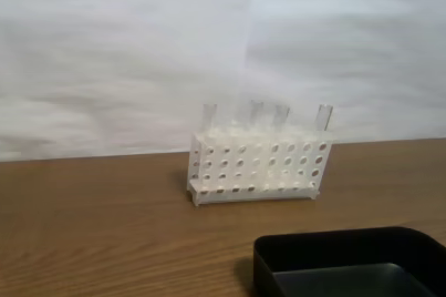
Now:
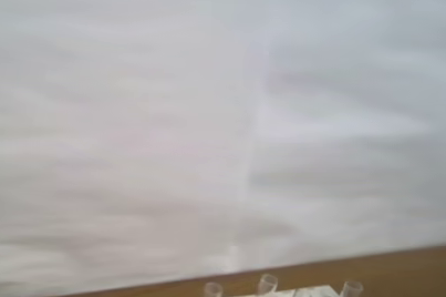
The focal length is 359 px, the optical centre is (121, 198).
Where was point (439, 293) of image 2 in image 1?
[416, 161]
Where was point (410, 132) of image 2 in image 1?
[393, 15]
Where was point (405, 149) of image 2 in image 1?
[390, 32]
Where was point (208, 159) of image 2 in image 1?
[212, 30]
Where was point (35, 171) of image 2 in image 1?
[70, 32]
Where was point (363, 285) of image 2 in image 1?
[349, 156]
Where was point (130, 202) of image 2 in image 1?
[146, 68]
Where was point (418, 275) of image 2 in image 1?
[400, 152]
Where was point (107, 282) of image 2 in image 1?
[126, 147]
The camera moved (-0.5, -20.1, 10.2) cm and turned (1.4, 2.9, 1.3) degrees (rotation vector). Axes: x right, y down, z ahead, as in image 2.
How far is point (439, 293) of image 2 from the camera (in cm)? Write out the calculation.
In image 1: (416, 161)
Lens distortion: too large to triangulate
Depth by eye ≈ 53.6 cm
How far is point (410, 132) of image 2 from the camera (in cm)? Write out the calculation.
In image 1: (393, 15)
Lens distortion: small
Corrected for the turn = (393, 15) rotated by (-1.4, -2.9, -1.3) degrees = (359, 26)
Parallax in y = 26 − 132 = -106 px
Pixels from centre = 26 − 198 = -172 px
Depth = (focal length × move down − pixels from centre × move ahead) / parallax = (359 × (-20.1) − (-172) × 10.2) / (-106) = (-7215.9 − (-1754.4)) / (-106) = -5461.5 / (-106) = 51.5 cm
